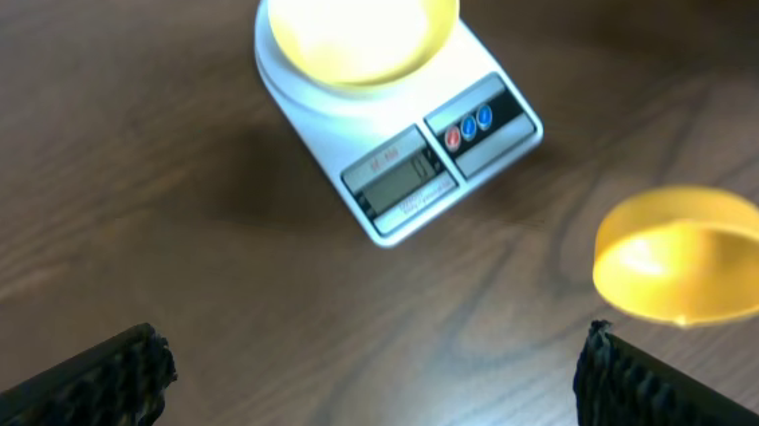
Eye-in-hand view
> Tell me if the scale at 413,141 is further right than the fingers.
yes
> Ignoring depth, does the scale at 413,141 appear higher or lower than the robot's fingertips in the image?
In the image, the scale at 413,141 appears higher than the robot's fingertips.
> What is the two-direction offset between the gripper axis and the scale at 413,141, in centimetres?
It's 3 centimetres to the right and 3 centimetres down.
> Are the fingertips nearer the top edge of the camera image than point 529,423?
Yes.
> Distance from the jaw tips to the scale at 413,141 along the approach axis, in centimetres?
Around 23 centimetres to go.
